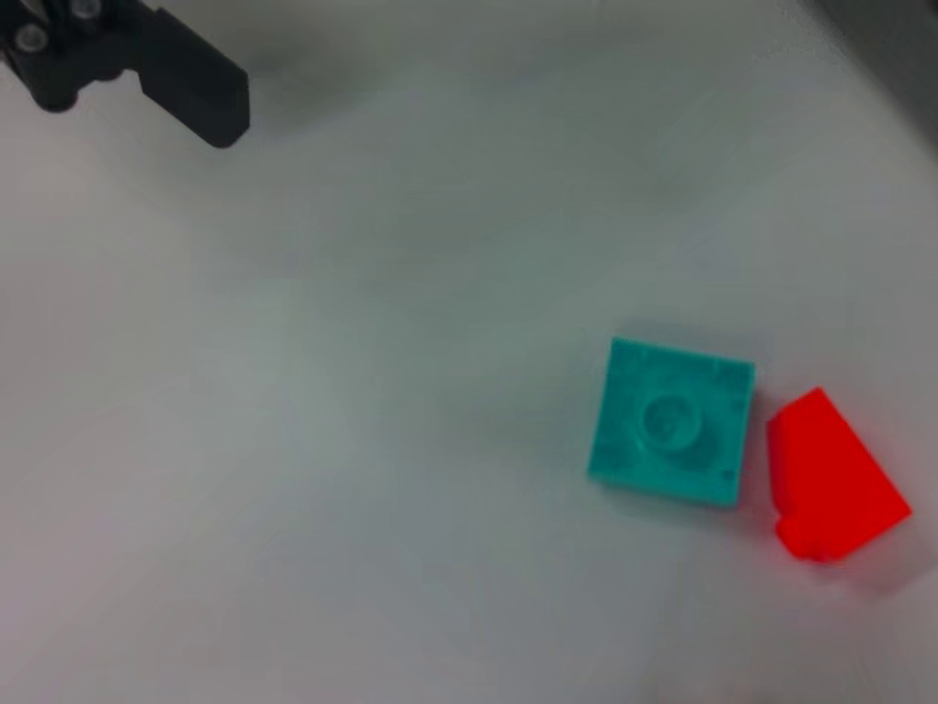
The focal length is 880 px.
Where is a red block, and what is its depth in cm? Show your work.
Pixel: (834, 475)
Opposite edges: (775, 509), (866, 448)
Size in pixels = √((866 − 775)² + (509 − 448)²) = 110 px
Physical size ≈ 2.3 cm
Distance from the camera = focal length × physical size ÷ size in pixels = 880 × 2.3 ÷ 110 = 18.4 cm
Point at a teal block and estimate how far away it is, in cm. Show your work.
Pixel: (673, 420)
Opposite edges: (599, 408), (745, 436)
Size in pixels = √((745 − 599)² + (436 − 408)²) = 149 px
Physical size ≈ 3.3 cm
Distance from the camera = focal length × physical size ÷ size in pixels = 880 × 3.3 ÷ 149 = 19.5 cm
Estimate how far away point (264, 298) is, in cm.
22.4
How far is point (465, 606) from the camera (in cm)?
20.0
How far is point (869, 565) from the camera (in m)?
0.197
